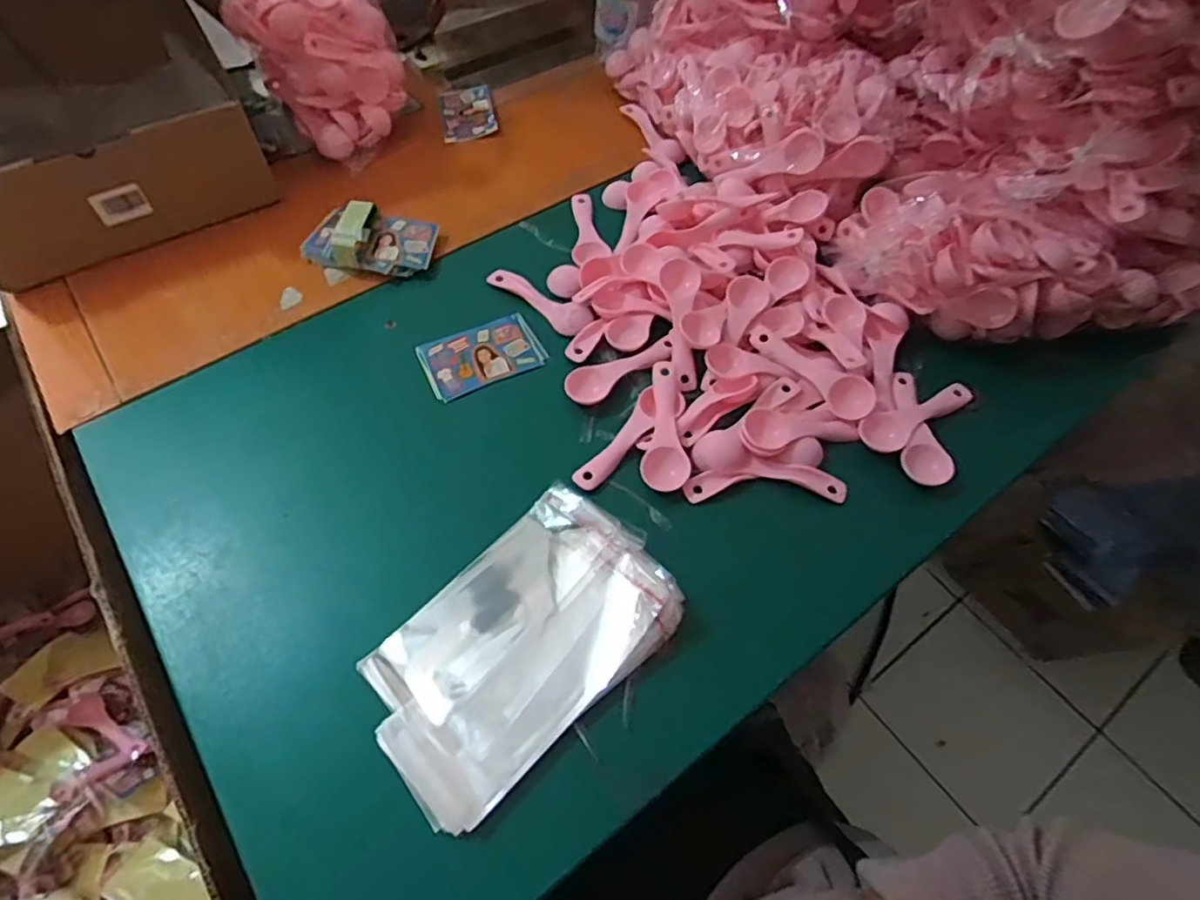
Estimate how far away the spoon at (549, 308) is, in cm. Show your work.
Opposite edges: (486, 280), (585, 326)
True size across the view ≈ 10.0 cm
Size in the image = √((585 − 486)² + (326 − 280)²) = 109 px
Focal length ≈ 660 px
Distance = focal length × true size ÷ size in the image = 660 × 10.0 ÷ 109 = 60.6 cm
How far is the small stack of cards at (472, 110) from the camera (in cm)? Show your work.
Opposite edges: (441, 119), (495, 109)
True size across the view ≈ 6.4 cm
Size in the image = √((495 − 441)² + (119 − 109)²) = 55 px
Distance = focal length × true size ÷ size in the image = 660 × 6.4 ÷ 55 = 76.8 cm
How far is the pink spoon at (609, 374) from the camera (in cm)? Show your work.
Opposite edges: (565, 392), (670, 355)
True size across the view ≈ 9.3 cm
Size in the image = √((670 − 565)² + (392 − 355)²) = 111 px
Distance = focal length × true size ÷ size in the image = 660 × 9.3 ÷ 111 = 55.3 cm
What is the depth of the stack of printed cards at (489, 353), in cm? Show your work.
Opposite edges: (426, 378), (536, 336)
True size across the view ≈ 10.2 cm
Size in the image = √((536 − 426)² + (378 − 336)²) = 118 px
Distance = focal length × true size ÷ size in the image = 660 × 10.2 ÷ 118 = 57.1 cm
